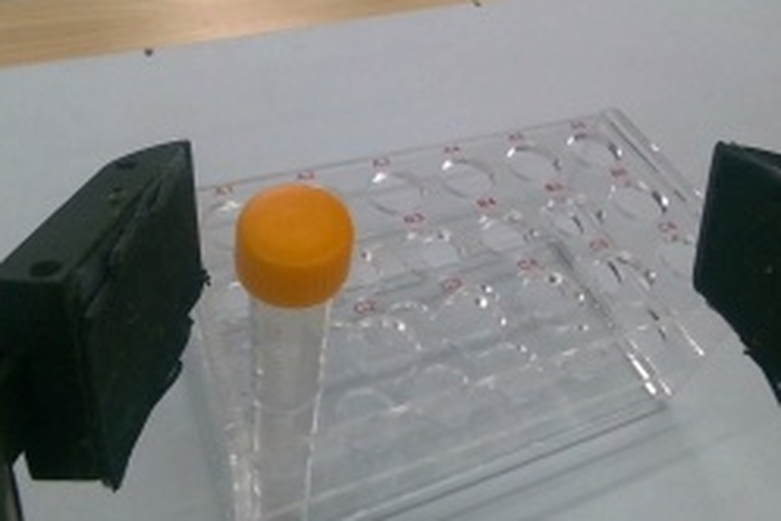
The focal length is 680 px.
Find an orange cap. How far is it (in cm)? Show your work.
Pixel: (293, 227)
Opposite edges: (294, 186), (294, 306)
Apparent size = 306 − 186 = 120 px
Actual size ≈ 2.1 cm
Distance from the camera = focal length × actual size ÷ apparent size = 680 × 2.1 ÷ 120 = 11.9 cm
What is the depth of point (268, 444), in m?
0.145
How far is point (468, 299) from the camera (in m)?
0.177
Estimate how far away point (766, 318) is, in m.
0.087
